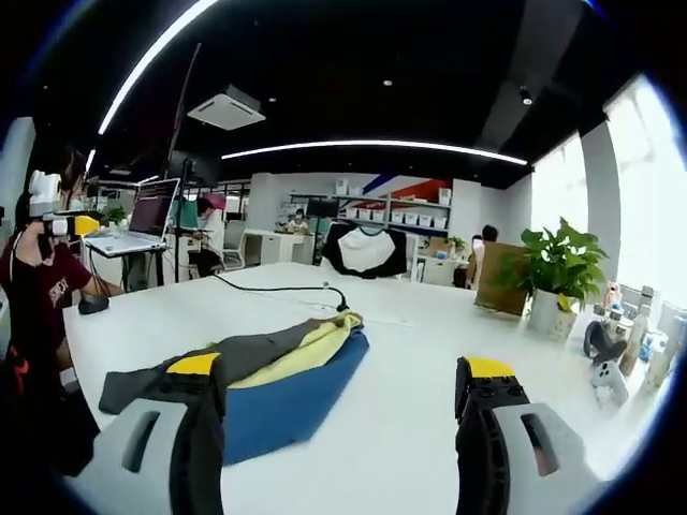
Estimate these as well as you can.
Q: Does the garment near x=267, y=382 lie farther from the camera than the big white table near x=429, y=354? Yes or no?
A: No
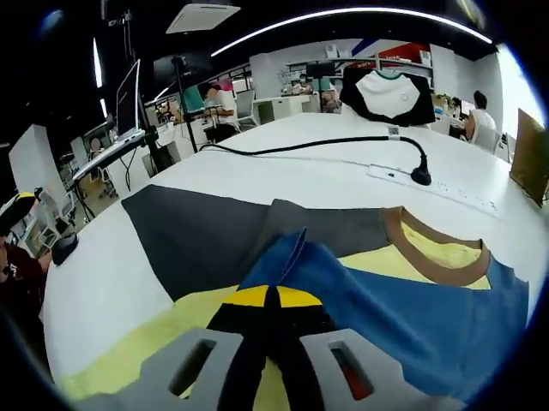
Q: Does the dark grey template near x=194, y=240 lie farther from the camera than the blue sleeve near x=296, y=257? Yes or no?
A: Yes
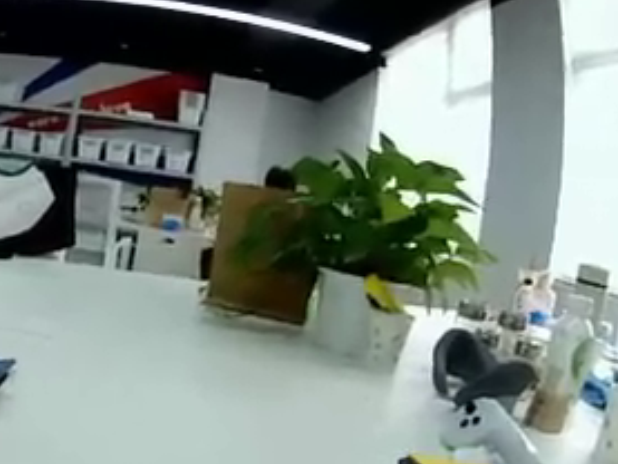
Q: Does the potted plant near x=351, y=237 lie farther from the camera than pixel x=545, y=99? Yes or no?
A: No
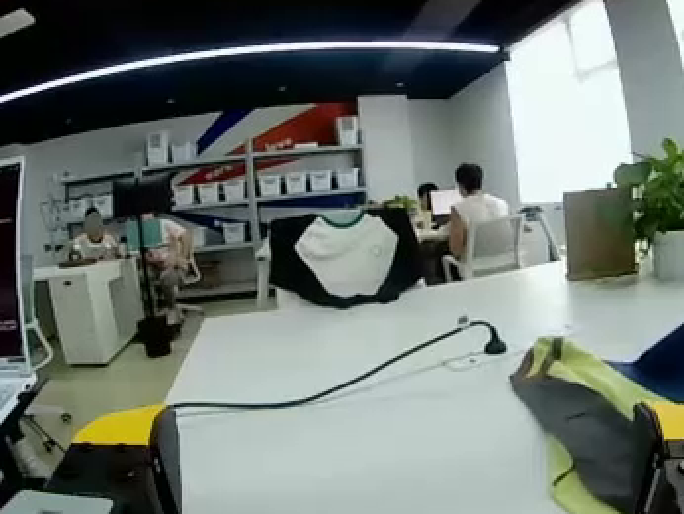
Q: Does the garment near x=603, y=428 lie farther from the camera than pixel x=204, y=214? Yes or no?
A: No
